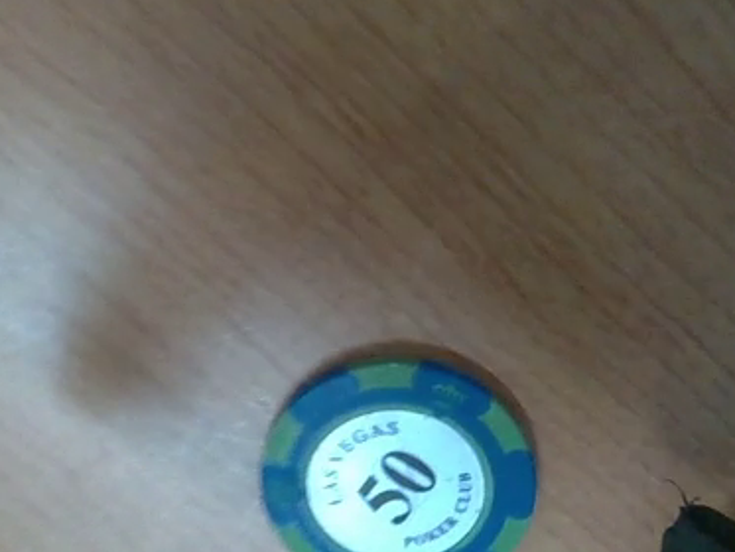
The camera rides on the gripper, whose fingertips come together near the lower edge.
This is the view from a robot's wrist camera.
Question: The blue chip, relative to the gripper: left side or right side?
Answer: Right.

